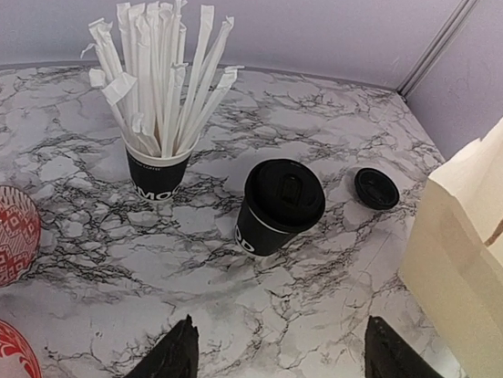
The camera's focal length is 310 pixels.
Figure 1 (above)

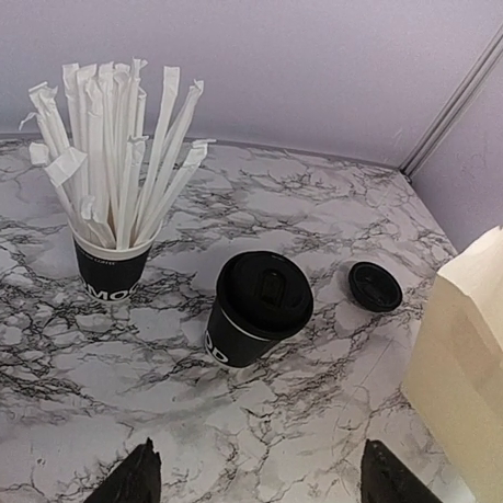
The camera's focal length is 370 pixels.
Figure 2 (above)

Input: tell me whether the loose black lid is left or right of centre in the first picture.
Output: right
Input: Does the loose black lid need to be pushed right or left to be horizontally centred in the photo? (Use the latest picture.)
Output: left
